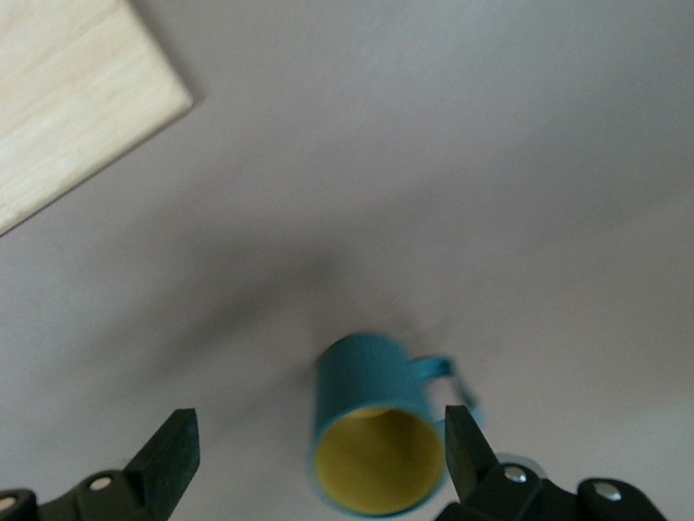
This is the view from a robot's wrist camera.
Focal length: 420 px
<question>Suppose the robot wants the cutting board at column 90, row 84 to leave its view as fast as possible. Should it rotate the camera right or left?</question>
<answer>Right</answer>
<question>After a left-right mirror of this image, would the part of the cutting board at column 90, row 84 sit in the right or left half?</question>
<answer>Right</answer>
